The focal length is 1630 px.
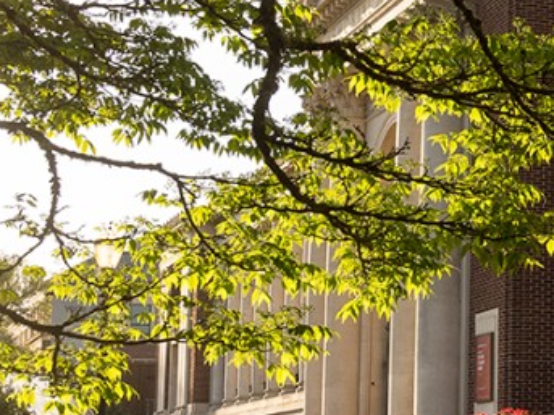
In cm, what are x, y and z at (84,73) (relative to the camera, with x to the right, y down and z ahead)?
(-100, -73, 960)

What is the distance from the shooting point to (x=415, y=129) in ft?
122

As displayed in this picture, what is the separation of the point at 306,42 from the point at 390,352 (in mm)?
30934

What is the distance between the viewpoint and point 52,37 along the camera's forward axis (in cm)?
982

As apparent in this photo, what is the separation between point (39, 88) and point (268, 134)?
1.49 m

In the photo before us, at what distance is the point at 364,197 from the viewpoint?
9659 mm

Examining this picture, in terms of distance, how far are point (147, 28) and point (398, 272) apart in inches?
77.6

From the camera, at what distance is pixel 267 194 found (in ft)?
32.3

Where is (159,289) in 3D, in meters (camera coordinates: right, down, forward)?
(-0.68, 0.51, 10.53)

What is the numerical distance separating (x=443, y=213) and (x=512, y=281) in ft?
77.8

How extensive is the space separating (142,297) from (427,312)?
1009 inches

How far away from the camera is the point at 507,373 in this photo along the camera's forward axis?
32819 millimetres

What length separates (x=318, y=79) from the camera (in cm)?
964

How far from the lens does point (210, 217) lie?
32.7 ft

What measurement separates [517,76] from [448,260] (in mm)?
1696

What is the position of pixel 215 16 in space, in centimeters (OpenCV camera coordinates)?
(-31, -105, 944)

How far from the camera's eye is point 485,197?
9.45 meters

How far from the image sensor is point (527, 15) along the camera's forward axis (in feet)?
110
